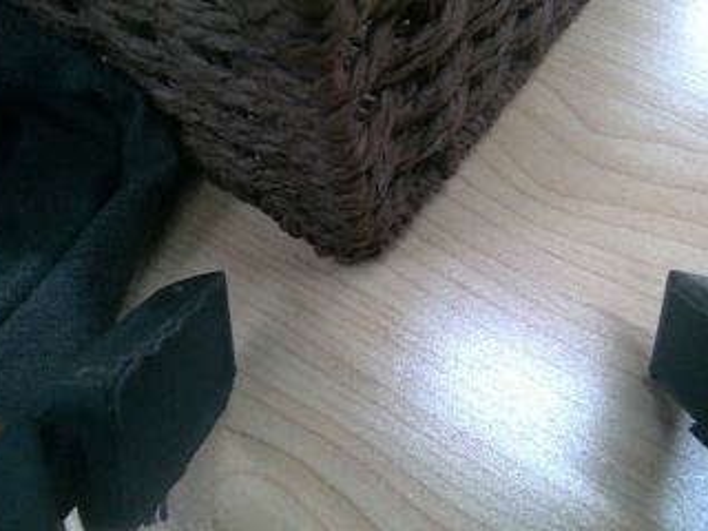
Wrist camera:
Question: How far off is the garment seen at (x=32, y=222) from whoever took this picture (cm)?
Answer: Somewhere near 11.1 centimetres.

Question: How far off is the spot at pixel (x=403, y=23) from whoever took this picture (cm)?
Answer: Somewhere near 7.4 centimetres.

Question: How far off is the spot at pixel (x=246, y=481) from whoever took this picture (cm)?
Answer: Somewhere near 9.2 centimetres.

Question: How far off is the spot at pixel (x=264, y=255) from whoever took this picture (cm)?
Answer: Somewhere near 11.5 centimetres.

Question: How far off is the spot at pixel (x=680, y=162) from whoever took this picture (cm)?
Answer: Somewhere near 11.7 centimetres.

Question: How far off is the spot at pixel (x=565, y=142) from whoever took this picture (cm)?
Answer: Somewhere near 12.3 centimetres.

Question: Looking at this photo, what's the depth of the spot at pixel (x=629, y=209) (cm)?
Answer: It's roughly 11.2 centimetres from the lens.

